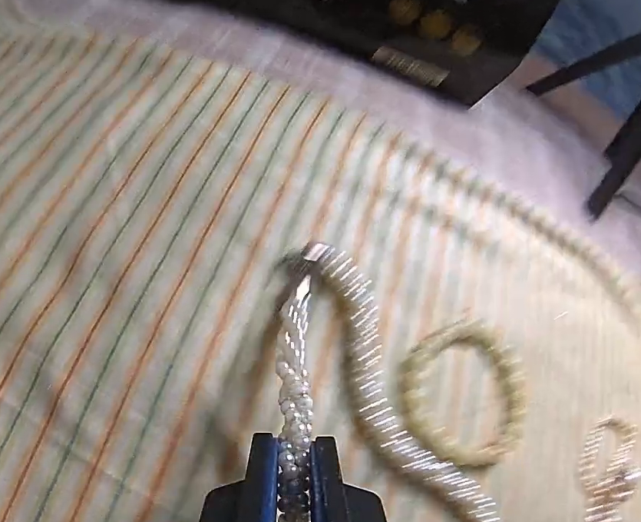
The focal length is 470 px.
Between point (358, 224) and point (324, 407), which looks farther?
point (358, 224)

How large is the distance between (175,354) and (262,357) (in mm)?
28

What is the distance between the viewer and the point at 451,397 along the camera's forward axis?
170 millimetres

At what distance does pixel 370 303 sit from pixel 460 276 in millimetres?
51

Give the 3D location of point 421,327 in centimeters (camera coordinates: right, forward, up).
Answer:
(3.9, 18.0, -2.5)

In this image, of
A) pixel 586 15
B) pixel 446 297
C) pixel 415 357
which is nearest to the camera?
pixel 415 357

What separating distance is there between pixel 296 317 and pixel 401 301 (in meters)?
0.050

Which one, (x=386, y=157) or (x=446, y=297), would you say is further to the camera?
(x=386, y=157)

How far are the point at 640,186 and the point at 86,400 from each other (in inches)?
18.48

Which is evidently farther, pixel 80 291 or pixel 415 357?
pixel 415 357

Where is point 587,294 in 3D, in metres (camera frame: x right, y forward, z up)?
(0.152, 0.239, -0.014)

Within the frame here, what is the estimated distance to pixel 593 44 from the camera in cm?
69.2

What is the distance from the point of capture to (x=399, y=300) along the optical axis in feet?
0.600

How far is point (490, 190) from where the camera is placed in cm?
23.8

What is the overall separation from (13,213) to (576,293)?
266mm

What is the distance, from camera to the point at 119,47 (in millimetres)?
193

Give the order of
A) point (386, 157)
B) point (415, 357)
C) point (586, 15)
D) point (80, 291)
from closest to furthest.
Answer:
point (80, 291) → point (415, 357) → point (386, 157) → point (586, 15)

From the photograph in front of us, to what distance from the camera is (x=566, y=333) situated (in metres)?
0.215

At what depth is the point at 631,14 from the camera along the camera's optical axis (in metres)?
1.152

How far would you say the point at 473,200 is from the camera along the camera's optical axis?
23.3 cm

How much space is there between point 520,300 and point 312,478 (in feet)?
0.505

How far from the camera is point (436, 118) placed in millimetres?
265

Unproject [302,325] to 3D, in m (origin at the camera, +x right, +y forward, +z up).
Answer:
(-0.006, 0.151, -0.021)
